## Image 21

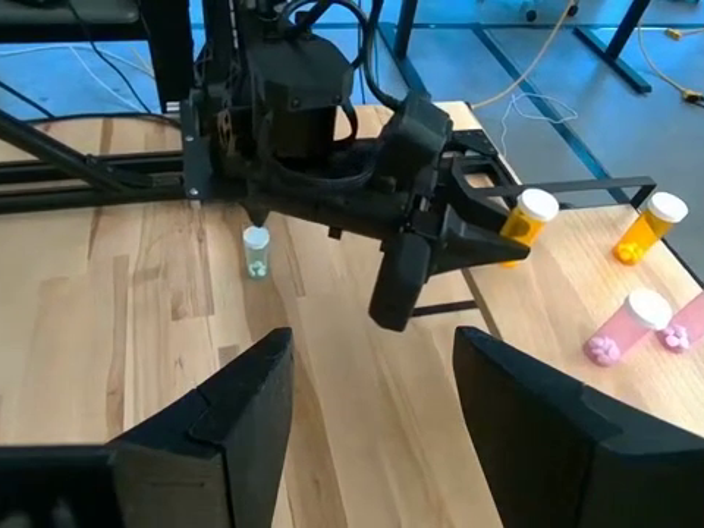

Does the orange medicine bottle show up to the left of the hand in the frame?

no

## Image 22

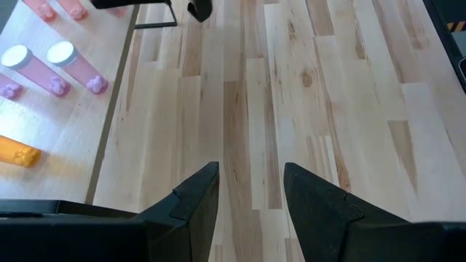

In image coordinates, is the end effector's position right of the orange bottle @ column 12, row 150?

yes

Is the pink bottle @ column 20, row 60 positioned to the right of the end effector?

no

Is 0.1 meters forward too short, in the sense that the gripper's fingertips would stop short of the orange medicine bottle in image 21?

yes

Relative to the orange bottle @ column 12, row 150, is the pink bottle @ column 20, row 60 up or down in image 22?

up

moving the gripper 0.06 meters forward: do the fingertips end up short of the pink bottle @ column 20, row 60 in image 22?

yes

